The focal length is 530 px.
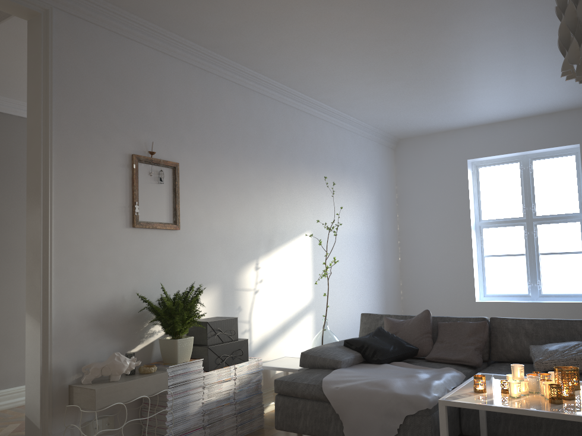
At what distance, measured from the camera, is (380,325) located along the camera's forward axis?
4.43 meters

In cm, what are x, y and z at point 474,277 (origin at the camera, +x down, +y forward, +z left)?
(71, 628, -219)

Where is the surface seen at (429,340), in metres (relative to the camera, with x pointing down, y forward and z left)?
(0.94, 4.04, -1.06)

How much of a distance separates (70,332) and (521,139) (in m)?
5.23

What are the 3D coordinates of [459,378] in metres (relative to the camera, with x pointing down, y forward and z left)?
(1.03, 3.38, -1.09)

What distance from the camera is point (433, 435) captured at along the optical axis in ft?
9.47

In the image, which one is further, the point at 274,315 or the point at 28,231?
the point at 274,315

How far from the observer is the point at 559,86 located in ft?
16.5

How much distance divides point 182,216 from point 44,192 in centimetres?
101

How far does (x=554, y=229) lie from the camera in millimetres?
6046

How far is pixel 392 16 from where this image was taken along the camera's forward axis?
3499 mm

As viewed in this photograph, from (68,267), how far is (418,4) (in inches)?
104

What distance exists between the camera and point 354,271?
226 inches

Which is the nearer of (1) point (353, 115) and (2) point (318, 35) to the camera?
(2) point (318, 35)

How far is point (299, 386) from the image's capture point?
338 centimetres

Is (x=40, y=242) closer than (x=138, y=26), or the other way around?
(x=40, y=242)

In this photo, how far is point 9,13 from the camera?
293 centimetres

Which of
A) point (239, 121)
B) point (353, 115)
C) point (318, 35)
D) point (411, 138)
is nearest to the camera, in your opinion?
point (318, 35)

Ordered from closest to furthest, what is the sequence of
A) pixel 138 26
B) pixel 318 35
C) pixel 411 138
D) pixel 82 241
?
pixel 82 241 → pixel 138 26 → pixel 318 35 → pixel 411 138

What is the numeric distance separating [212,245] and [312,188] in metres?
1.56

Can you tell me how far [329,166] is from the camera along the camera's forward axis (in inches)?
216

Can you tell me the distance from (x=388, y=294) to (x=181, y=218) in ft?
11.6

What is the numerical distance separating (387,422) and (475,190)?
13.8ft
